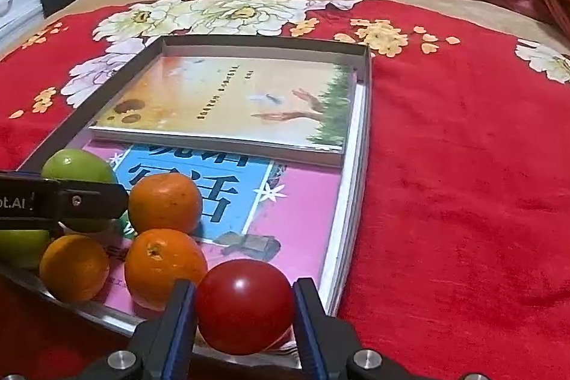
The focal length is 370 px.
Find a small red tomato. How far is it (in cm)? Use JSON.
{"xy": [245, 298], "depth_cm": 10.5}
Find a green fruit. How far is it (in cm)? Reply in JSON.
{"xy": [11, 246], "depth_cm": 18.2}
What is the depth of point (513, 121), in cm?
24.5
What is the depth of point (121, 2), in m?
0.652
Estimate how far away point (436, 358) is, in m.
0.144
